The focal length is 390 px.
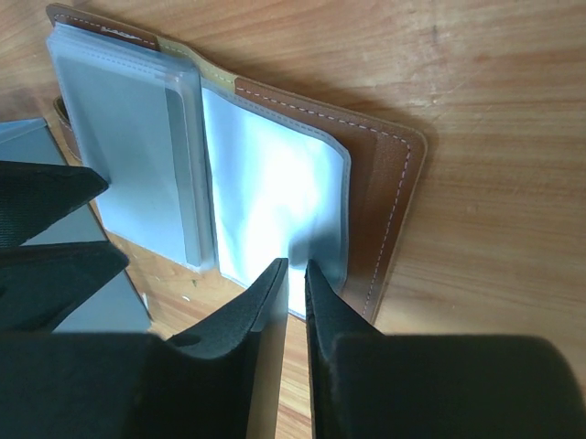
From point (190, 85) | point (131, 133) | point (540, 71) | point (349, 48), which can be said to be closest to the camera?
point (540, 71)

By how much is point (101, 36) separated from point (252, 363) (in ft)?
0.43

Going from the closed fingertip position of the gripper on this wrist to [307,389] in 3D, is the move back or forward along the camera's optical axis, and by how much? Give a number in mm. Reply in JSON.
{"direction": "forward", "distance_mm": 64}

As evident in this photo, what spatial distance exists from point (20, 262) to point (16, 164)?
56mm

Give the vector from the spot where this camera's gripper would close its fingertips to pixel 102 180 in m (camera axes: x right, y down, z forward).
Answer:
(-0.085, -0.036, 0.027)

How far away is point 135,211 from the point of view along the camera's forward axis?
0.18 metres

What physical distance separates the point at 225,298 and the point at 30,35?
162 mm

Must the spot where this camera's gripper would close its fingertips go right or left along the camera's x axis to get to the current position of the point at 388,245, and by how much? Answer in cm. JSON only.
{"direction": "right", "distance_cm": 2.9}

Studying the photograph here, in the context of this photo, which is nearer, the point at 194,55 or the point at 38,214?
the point at 194,55

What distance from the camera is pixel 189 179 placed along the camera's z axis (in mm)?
149

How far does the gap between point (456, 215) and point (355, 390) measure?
84 mm

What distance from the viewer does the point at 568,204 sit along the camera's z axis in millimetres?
87

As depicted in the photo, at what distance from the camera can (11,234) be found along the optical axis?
6.58 inches

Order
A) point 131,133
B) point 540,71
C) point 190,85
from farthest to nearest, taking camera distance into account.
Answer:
point 131,133, point 190,85, point 540,71

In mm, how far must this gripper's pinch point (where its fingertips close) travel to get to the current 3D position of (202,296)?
102

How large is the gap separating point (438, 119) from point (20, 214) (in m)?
0.16

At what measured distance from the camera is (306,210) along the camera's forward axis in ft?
0.43

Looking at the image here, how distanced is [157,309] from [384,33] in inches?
10.06

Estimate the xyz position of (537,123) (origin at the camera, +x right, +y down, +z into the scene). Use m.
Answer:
(0.053, -0.021, 0.082)

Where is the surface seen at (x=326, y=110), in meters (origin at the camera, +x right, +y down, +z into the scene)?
(0.010, -0.031, 0.110)

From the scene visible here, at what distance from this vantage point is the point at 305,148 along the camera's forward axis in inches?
4.59

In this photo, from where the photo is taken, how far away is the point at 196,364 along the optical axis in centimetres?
4.4

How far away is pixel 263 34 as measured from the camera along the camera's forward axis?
0.372 ft

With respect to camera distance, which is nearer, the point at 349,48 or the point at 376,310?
the point at 349,48

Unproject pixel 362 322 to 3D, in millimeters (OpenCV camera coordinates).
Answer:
(16, 23, 88)

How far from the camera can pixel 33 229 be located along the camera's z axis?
171mm

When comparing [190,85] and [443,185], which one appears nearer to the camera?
[443,185]
